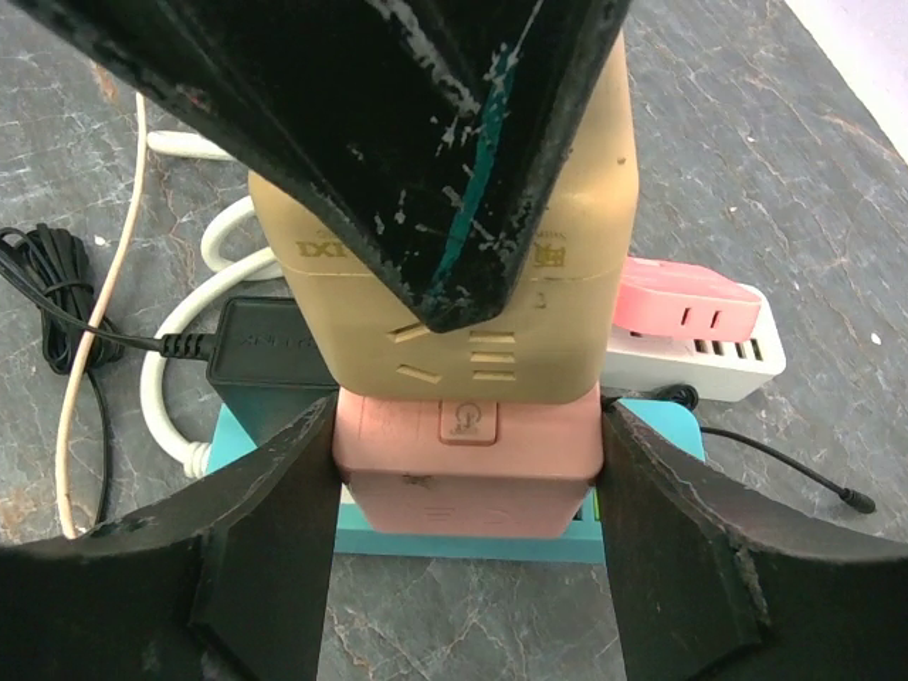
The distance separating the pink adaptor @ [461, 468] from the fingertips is 0.9 in.
